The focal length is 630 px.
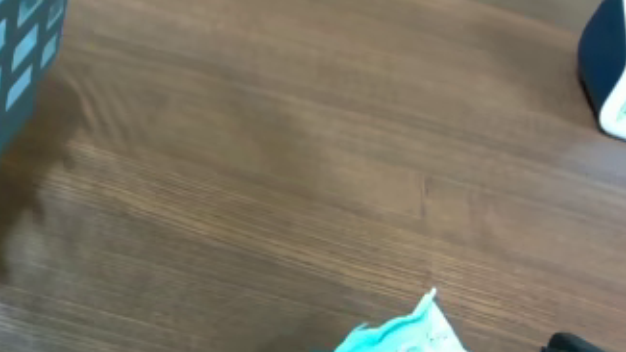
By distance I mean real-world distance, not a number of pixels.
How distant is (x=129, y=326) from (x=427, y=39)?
36.0cm

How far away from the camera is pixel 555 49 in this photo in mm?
579

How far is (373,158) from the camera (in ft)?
1.269

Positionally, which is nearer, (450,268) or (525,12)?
(450,268)

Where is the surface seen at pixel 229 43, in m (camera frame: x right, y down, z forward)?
(-0.059, -0.093, 0.431)

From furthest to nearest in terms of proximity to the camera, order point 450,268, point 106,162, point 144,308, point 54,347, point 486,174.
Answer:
point 486,174 > point 450,268 > point 106,162 > point 144,308 > point 54,347

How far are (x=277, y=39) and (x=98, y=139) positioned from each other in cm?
17.7

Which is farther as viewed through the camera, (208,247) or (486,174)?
(486,174)

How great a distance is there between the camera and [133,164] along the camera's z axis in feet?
1.052

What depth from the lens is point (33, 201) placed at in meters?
0.282

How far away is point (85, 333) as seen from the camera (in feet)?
0.806

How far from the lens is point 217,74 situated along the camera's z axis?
0.401 meters

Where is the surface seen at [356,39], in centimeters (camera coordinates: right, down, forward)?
(3.2, -10.5, 48.8)

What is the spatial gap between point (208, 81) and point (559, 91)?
0.952 feet

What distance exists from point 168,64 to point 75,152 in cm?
10.3

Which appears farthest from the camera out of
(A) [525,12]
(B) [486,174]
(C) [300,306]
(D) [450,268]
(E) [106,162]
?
(A) [525,12]

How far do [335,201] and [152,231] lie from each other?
0.105 meters

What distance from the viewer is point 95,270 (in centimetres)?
26.7

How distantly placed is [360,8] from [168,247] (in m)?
0.314

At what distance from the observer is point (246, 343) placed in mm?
268

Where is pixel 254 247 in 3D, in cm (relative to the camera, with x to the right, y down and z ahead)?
(-3.0, 3.5, 30.7)

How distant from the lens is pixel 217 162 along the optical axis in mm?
342
